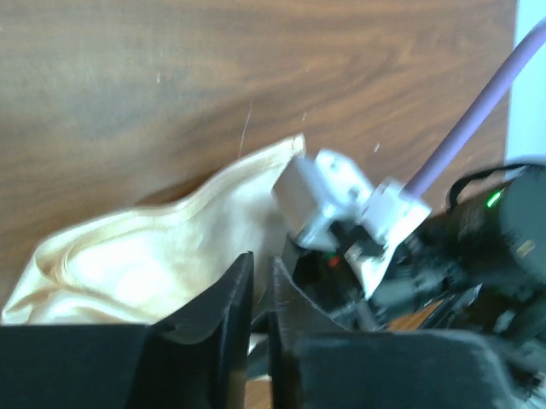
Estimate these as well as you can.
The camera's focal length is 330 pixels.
Prompt: depth from camera for the napkin near [153, 255]
[cm]
It may not be in the frame, in which case answer not visible.
Response: That's 21.0cm.

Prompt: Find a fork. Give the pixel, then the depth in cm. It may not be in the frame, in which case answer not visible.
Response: not visible

Prompt: How much distance separates the camera from the spot at pixel [453, 140]? [cm]
Response: The spot at pixel [453, 140] sits about 13.1cm away.

Prompt: In this picture, how far from the camera is the spot at pixel [112, 256]? [cm]
Response: 19.4cm.

